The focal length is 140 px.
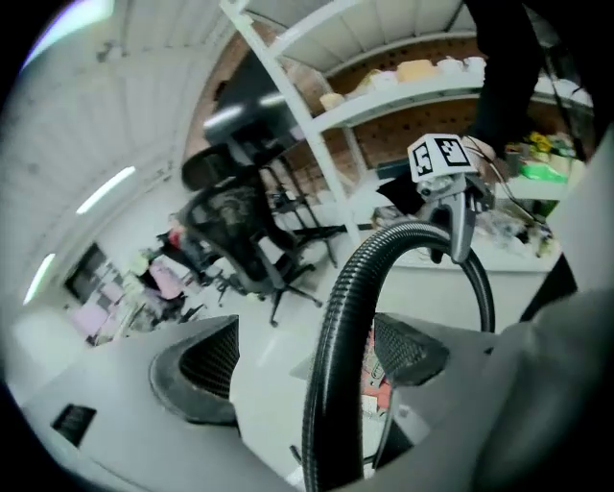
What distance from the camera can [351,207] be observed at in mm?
768

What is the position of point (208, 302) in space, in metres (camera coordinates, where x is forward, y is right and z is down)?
(1.812, -1.455, 0.837)

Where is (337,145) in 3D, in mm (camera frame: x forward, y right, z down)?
(1130, 262, -888)

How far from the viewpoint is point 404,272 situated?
3.054 feet

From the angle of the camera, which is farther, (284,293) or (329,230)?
(329,230)

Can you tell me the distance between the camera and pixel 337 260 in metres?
1.359

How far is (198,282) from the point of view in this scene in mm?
1415

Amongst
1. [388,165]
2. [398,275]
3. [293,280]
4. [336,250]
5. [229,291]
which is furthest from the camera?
[229,291]

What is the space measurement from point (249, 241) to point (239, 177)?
34.3 centimetres

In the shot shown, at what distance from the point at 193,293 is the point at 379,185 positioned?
310.5cm

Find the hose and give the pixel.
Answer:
[338, 365]

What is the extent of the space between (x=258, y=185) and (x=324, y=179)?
877 millimetres

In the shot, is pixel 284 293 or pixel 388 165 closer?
pixel 388 165

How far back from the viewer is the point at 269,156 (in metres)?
1.044

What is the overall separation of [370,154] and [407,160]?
46.5cm

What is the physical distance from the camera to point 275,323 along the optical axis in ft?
3.444

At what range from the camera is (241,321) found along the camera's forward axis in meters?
1.266

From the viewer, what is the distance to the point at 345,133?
3.113 feet
